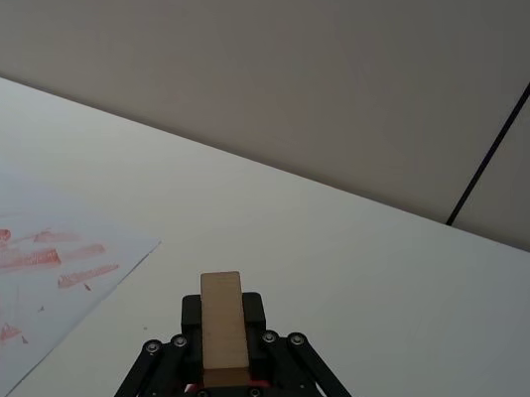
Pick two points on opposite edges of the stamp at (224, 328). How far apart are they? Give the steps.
Physical size ~ 1.7 cm
Edge pixels: (202, 330), (245, 328)
Apparent size = sqrt((245 - 202)**2 + (330 - 328)**2) = 43 px
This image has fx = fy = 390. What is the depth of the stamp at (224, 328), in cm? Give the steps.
Depth = focal length * physical size / apparent size = 390 * 1.7 / 43 = 15.4 cm
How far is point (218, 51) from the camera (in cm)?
38.9
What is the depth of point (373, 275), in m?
0.301
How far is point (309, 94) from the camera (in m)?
0.374
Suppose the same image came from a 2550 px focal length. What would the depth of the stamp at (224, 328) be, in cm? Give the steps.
Depth = focal length * physical size / apparent size = 2550 * 1.7 / 43 = 100.8 cm
